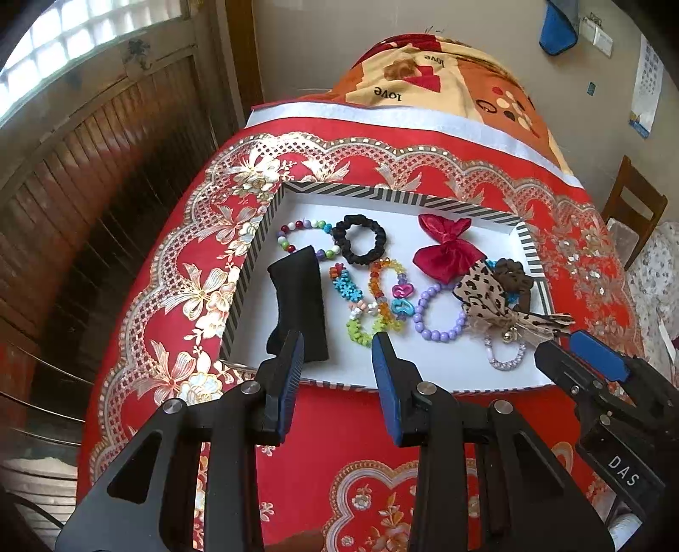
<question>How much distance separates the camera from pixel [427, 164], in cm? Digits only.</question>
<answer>35.4</answer>
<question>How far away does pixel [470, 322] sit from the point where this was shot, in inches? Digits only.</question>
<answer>8.8</answer>
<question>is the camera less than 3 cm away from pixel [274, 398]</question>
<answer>No</answer>
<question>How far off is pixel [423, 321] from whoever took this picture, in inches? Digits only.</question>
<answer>9.8</answer>
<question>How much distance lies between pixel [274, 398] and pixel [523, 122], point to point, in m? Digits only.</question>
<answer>0.642</answer>
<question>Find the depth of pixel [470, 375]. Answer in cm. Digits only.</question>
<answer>21.6</answer>
